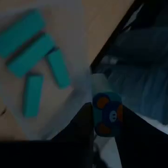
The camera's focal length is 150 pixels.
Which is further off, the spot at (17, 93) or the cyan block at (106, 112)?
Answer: spot at (17, 93)
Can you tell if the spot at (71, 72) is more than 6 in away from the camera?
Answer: yes
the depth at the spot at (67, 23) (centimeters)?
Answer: 25.6
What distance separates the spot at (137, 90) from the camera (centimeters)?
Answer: 48.9
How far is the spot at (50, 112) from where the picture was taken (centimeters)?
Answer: 30.7
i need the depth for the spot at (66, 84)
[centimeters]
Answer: 28.7
